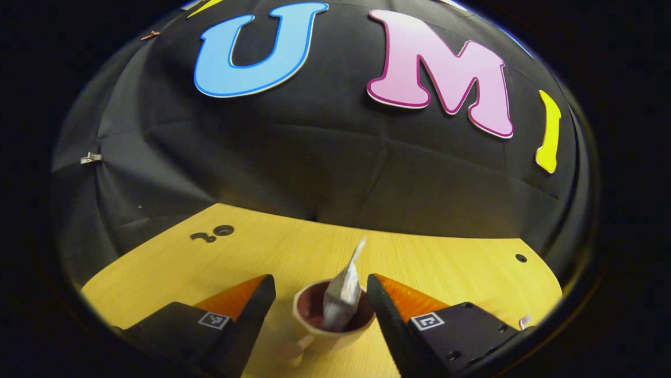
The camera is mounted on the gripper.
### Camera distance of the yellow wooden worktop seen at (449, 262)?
31.6 cm.

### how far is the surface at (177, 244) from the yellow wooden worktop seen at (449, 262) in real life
57.8 cm.

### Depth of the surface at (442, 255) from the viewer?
34.0 cm.

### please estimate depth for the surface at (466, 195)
33.4 cm.

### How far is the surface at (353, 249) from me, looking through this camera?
35.0 cm.

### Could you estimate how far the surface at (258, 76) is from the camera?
26.4 cm.

